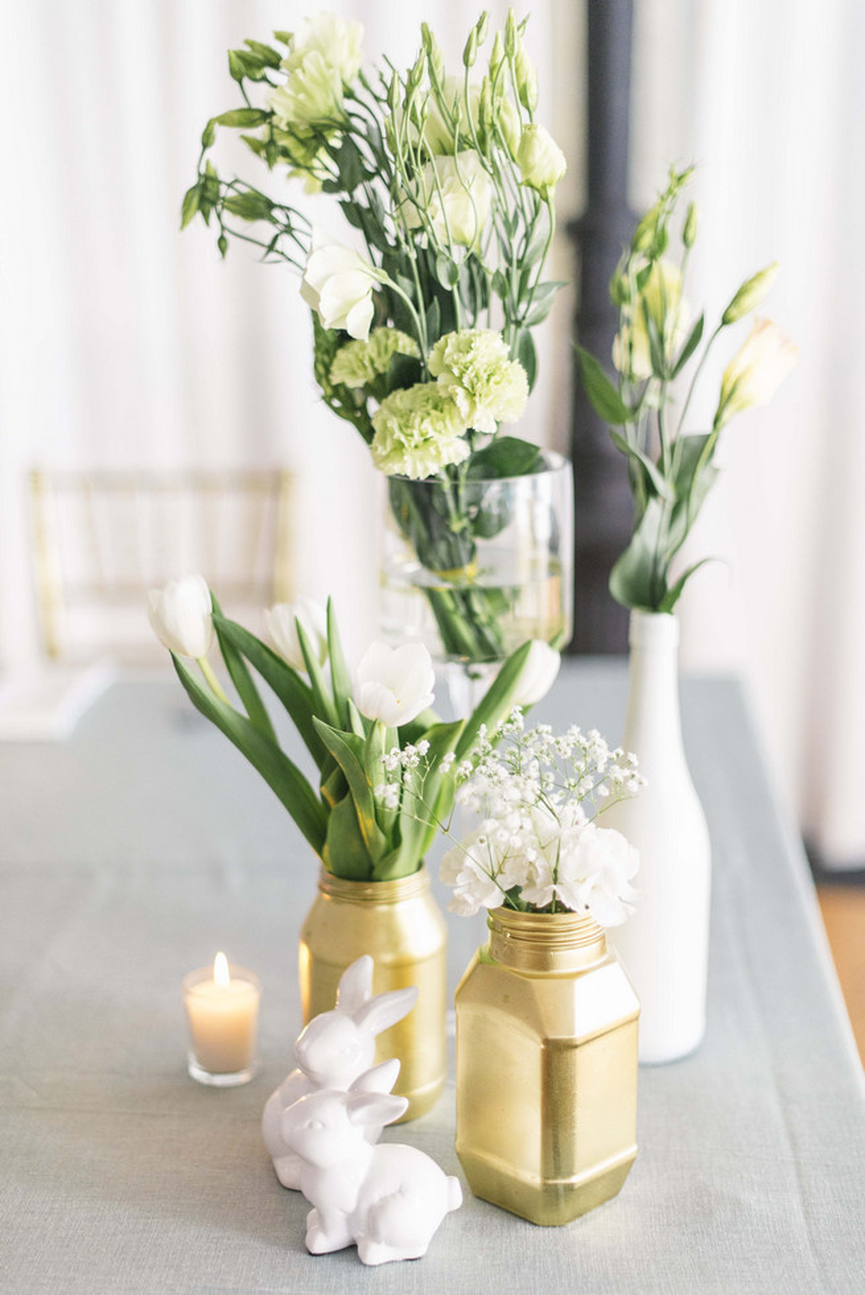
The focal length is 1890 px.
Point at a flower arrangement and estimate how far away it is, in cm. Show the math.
Location: (410, 269)
Edges: (351, 27), (499, 655)
Apparent span = √((499 − 351)² + (655 − 27)²) = 645 px
Physical span ≈ 41.6 cm
Depth = focal length × physical span / apparent span = 1890 × 41.6 / 645 = 121.9 cm
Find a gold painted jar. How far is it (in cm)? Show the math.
Location: (544, 1067)
Edges: (544, 914), (547, 1223)
Apparent span = √((547 − 544)² + (1223 − 914)²) = 309 px
Physical span ≈ 17.9 cm
Depth = focal length × physical span / apparent span = 1890 × 17.9 / 309 = 109.5 cm
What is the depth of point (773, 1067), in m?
1.265
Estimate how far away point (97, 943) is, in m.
1.444
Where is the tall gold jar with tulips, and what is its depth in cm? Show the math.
Location: (349, 790)
Edges: (285, 603), (440, 1091)
Apparent span = √((440 − 285)² + (1091 − 603)²) = 512 px
Physical span ≈ 32.2 cm
Depth = focal length × physical span / apparent span = 1890 × 32.2 / 512 = 118.9 cm
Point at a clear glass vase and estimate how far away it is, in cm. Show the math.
Location: (480, 563)
Edges: (384, 634), (572, 489)
Apparent span = √((572 − 384)² + (634 − 489)²) = 237 px
Physical span ≈ 16.9 cm
Depth = focal length × physical span / apparent span = 1890 × 16.9 / 237 = 134.8 cm
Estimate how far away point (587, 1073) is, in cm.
108.6
